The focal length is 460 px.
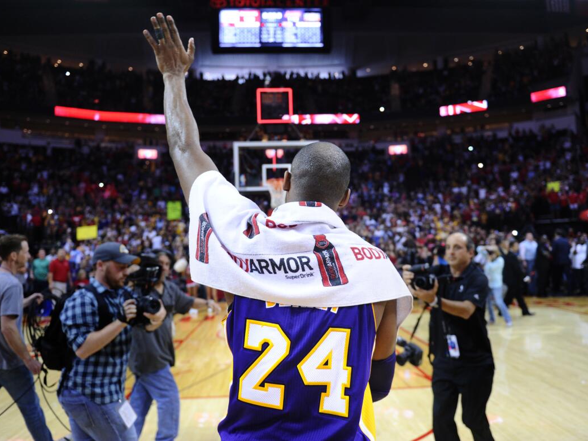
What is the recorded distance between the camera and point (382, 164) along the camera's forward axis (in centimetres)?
2733

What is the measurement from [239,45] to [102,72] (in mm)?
18780

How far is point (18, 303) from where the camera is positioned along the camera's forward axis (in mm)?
3769

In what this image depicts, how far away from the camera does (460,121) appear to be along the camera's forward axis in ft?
102

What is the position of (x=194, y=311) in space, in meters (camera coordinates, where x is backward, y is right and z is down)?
(-8.28, -1.78, 1.64)

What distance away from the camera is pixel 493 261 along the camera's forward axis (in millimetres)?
10267

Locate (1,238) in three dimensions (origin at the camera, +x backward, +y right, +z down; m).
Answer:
(-4.12, -2.60, 0.16)

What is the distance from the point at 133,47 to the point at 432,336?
29.6 metres

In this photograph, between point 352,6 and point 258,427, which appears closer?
point 258,427

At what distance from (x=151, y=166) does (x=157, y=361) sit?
78.1 feet

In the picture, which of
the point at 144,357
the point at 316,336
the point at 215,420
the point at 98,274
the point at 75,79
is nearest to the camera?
the point at 316,336

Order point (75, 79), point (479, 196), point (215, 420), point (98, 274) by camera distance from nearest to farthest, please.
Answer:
point (98, 274) < point (215, 420) < point (479, 196) < point (75, 79)

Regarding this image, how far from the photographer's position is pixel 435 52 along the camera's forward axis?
100 feet

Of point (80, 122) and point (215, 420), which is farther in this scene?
point (80, 122)

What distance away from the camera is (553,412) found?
17.0ft

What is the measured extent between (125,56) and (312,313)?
31.7 m

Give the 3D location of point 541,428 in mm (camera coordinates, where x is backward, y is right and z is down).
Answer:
(-4781, 2561, 2157)

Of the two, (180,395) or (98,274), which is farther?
(180,395)

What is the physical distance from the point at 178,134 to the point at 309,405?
951 millimetres

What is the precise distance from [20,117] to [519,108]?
28.9 metres

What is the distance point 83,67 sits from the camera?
28.6 m

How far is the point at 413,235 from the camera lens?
17.2 metres

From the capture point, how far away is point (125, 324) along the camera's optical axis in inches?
115
